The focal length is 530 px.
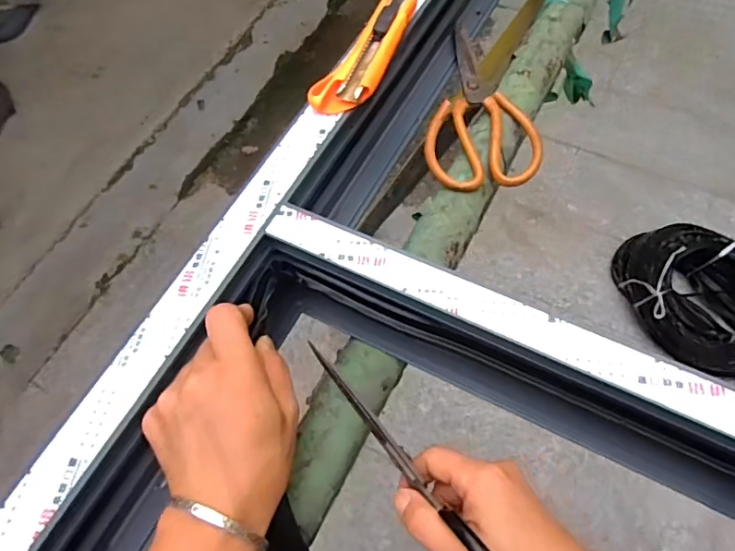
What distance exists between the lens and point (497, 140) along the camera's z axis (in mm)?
466

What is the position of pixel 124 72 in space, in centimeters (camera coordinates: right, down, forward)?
(-91.9, -77.7, 209.4)

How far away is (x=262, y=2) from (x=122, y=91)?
0.692 meters

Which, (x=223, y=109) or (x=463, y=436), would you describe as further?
(x=223, y=109)

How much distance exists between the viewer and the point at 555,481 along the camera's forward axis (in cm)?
134.2

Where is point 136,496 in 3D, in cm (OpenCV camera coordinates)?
(-15.4, 14.8, 38.0)

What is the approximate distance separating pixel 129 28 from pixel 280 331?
2241mm

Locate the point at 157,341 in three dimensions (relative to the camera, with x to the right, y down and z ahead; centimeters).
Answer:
(-13.4, 4.2, 36.0)

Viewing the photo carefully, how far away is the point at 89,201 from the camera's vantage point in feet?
5.931

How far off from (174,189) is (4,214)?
49.6cm

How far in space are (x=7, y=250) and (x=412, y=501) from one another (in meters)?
1.809

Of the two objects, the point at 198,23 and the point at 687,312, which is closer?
the point at 687,312

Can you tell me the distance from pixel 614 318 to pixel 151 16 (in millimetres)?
2114

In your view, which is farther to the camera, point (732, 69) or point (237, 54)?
point (237, 54)

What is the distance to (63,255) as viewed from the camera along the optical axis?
69.22 inches

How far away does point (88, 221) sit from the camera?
178.3cm

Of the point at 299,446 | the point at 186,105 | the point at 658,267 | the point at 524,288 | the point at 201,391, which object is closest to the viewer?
the point at 201,391

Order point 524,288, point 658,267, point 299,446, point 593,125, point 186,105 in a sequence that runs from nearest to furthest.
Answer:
point 299,446
point 658,267
point 524,288
point 593,125
point 186,105

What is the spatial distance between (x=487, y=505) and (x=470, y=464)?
0.026m

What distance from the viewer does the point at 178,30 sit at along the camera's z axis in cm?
217.6

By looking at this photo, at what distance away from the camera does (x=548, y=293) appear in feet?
5.087

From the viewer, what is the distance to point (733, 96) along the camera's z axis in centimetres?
172.6

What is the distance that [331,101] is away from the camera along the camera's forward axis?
1.376 ft
